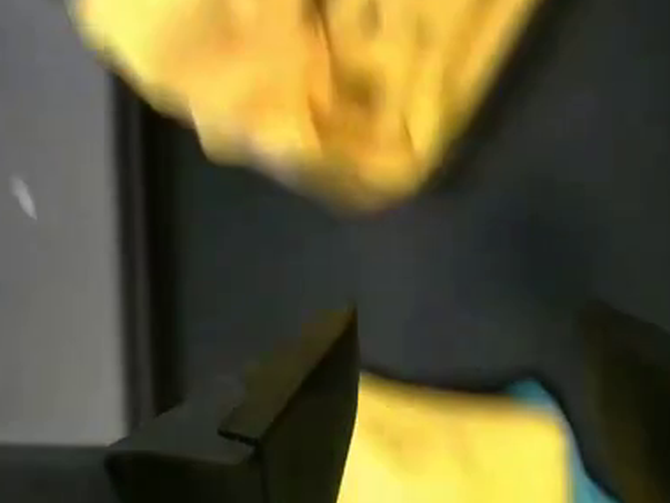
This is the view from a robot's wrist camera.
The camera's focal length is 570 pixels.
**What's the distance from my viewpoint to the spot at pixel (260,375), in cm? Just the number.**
7.7

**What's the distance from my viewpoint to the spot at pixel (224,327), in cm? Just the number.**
34.9

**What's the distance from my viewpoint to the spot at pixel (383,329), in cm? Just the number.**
31.6

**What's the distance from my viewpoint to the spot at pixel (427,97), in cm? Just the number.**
24.4

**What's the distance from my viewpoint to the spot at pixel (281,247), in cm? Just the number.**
33.7

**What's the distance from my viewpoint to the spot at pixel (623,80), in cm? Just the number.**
26.9

